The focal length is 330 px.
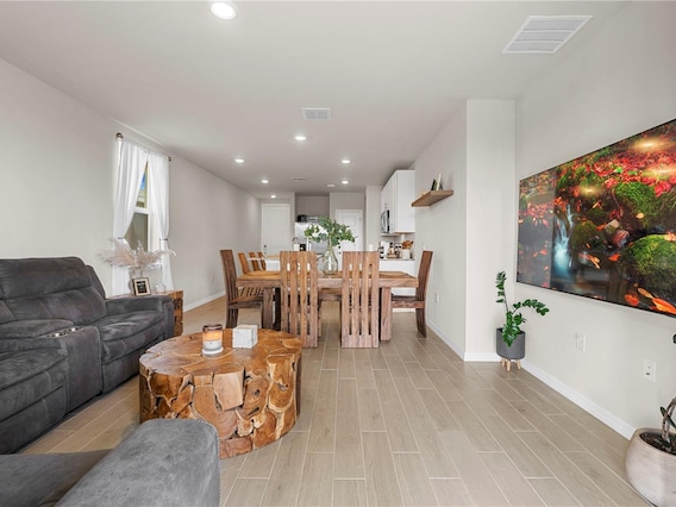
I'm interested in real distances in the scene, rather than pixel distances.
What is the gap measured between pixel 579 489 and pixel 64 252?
4305 mm

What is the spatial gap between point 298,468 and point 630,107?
2773 millimetres

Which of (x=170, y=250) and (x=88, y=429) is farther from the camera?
(x=170, y=250)

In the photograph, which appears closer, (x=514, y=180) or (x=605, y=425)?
(x=605, y=425)

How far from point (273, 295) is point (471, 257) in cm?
230

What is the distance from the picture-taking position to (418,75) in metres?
2.75

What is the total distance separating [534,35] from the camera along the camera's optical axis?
221 cm

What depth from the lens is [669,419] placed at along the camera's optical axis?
144 cm

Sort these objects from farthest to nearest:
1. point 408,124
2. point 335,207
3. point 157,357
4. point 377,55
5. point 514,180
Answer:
1. point 335,207
2. point 408,124
3. point 514,180
4. point 377,55
5. point 157,357

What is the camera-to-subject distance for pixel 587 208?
2.20 m

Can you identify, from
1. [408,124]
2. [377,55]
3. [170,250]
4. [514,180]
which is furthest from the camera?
[170,250]

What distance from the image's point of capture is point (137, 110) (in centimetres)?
353

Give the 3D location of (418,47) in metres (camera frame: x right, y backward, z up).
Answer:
(0.58, -2.35, 1.48)

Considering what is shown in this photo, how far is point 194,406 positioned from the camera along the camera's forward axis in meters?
1.75

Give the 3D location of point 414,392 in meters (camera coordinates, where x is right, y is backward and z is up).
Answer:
(0.60, -2.58, -1.09)

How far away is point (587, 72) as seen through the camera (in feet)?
7.48

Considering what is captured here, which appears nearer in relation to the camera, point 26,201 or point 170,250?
point 26,201

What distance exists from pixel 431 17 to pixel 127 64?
7.63 feet

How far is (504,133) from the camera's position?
323cm

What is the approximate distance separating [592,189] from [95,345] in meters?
3.54

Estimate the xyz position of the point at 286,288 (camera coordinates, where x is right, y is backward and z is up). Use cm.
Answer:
(-59, -377, -40)

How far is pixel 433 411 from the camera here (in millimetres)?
2279

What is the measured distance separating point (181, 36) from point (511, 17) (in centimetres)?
216
